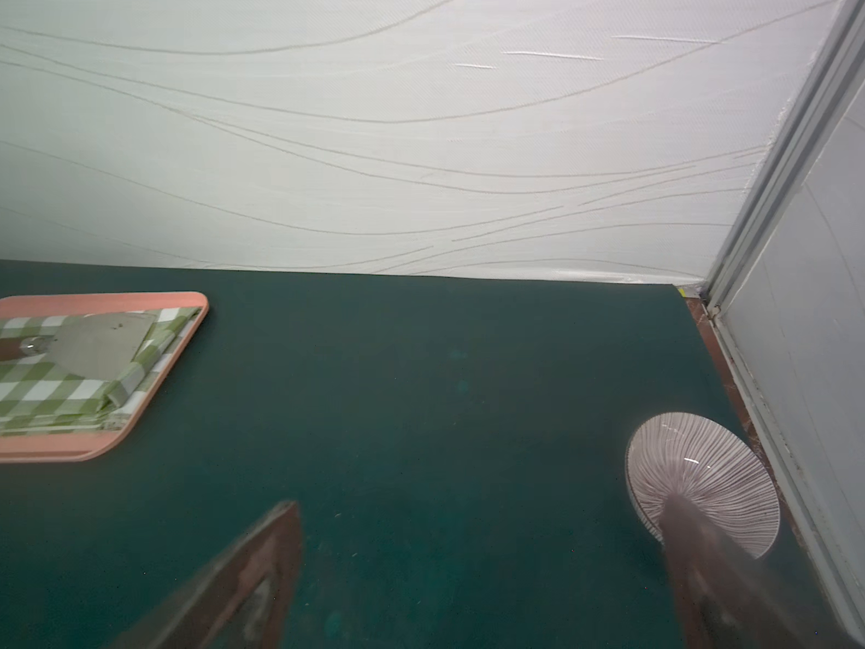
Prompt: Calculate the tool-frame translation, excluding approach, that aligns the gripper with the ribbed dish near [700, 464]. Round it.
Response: right: 21 cm; down: 18 cm

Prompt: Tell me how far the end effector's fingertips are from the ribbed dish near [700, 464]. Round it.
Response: 33 cm

